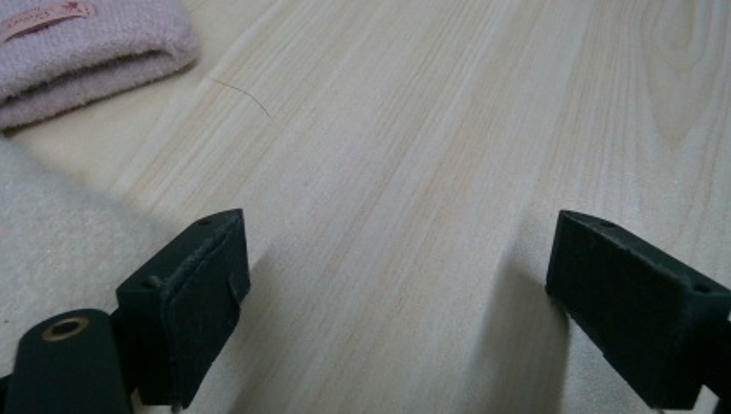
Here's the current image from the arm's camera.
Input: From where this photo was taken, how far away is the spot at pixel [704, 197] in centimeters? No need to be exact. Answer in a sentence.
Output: The estimated depth of the spot at pixel [704, 197] from the camera is 12 centimeters.
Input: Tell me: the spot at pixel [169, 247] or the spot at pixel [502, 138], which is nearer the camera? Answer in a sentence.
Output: Of the spot at pixel [502, 138] and the spot at pixel [169, 247], the one nearer the lens is the spot at pixel [169, 247].
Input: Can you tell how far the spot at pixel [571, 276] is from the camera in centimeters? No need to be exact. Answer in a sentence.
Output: From the viewpoint of this photo, the spot at pixel [571, 276] is 8 centimeters away.
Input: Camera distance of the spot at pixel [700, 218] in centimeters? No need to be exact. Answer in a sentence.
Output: From the lens, the spot at pixel [700, 218] is about 11 centimeters away.
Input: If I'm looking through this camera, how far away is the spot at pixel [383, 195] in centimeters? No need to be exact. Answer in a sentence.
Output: The camera is separated from the spot at pixel [383, 195] by 12 centimeters.
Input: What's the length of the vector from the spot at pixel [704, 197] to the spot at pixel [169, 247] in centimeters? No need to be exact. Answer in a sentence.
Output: The straight-line distance between the spot at pixel [704, 197] and the spot at pixel [169, 247] is 15 centimeters.
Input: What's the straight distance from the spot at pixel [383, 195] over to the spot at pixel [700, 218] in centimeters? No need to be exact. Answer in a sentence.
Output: Taking depth into account, the spot at pixel [383, 195] and the spot at pixel [700, 218] are 10 centimeters apart.
